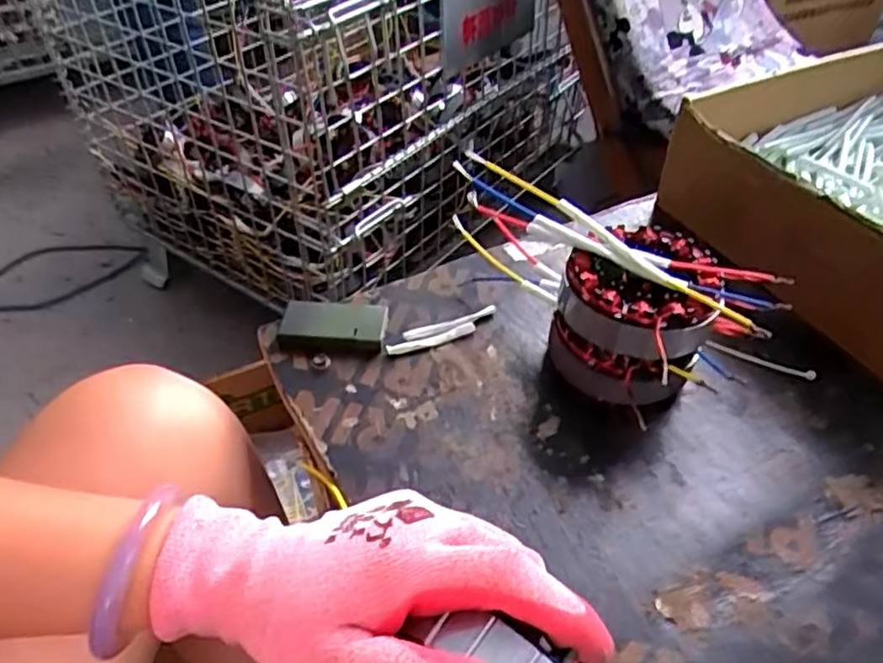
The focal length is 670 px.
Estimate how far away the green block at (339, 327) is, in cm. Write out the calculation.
Endpoints: (279, 324), (385, 329)
True size ≈ 7.0 cm
Size in pixels = sqrt((385 - 279)^2 + (329 - 324)^2) = 106 px
Depth = focal length * true size / size in pixels = 670 * 7.0 / 106 = 44.2 cm
